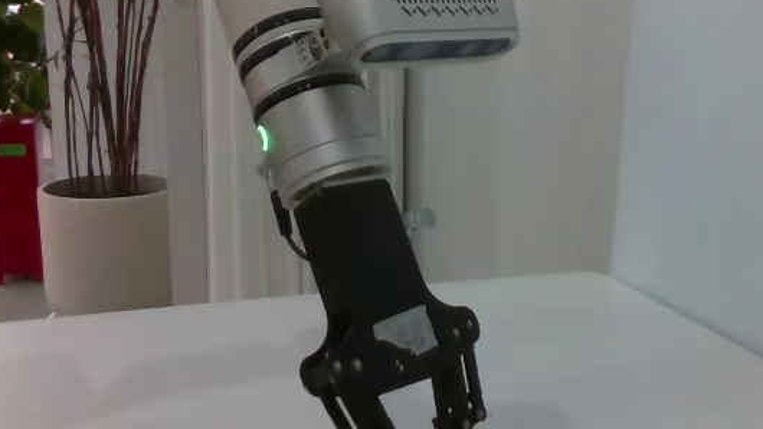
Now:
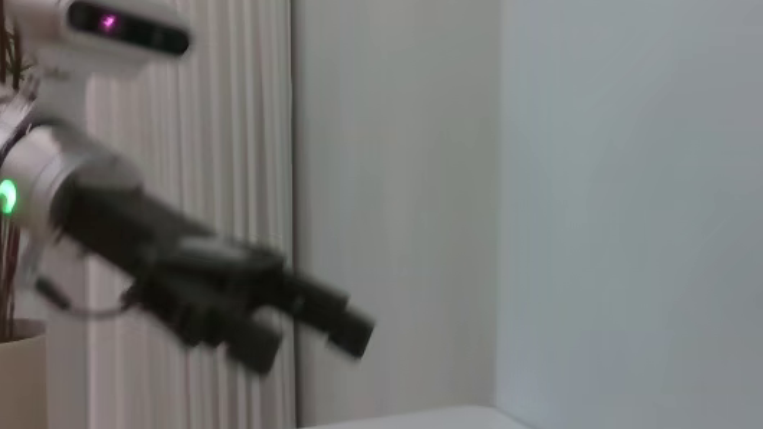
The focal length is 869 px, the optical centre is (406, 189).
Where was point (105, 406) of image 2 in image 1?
[224, 259]
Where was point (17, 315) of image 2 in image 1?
[141, 172]
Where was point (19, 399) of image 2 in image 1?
[144, 249]
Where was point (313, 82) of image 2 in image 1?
out of view
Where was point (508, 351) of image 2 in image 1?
[628, 219]
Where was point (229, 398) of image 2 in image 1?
hidden
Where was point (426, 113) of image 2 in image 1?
out of view
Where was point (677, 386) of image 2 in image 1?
out of view
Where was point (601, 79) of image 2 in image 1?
out of view
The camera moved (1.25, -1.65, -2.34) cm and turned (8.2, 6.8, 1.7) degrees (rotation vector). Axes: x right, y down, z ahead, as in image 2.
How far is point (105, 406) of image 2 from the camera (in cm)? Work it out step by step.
Same point in image 1: (224, 259)
Lens distortion: small
With the camera's turn undone = (224, 259) rotated by (-8.2, -6.8, -1.7) degrees = (112, 398)
Parallax in y = 398 − 406 = -8 px, too small to triangulate
Estimated depth ≈ 155.4 cm
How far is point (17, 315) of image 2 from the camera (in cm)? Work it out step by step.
Same point in image 1: (141, 172)
Lens distortion: small
With the camera's turn undone = (141, 172) rotated by (-8.2, -6.8, -1.7) degrees = (22, 309)
Parallax in y = 309 − 315 = -6 px, too small to triangulate
Estimated depth ≈ 220.4 cm
